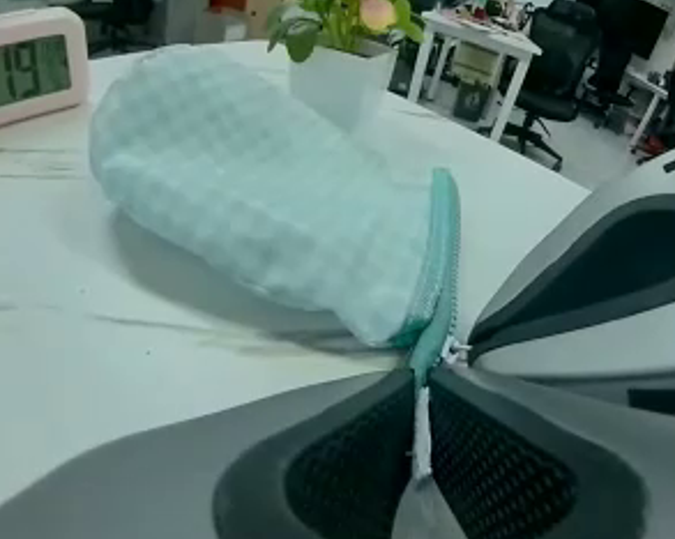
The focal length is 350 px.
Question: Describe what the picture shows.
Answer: A gripper holds the zipper end of a pale teal checkered pouch on a white table, with a clock, a potted plant and office furniture behind it.

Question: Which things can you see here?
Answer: I can see a light teal zip pouch, a pink digital clock, a potted plant, tables, office chairs and the gripper's fingers.

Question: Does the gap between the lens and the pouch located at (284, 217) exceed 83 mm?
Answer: Yes

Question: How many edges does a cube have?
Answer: 12 edges

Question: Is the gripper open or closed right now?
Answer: It is closed on the zipper end of the pouch.

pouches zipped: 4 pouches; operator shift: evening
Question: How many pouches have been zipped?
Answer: 4 pouches

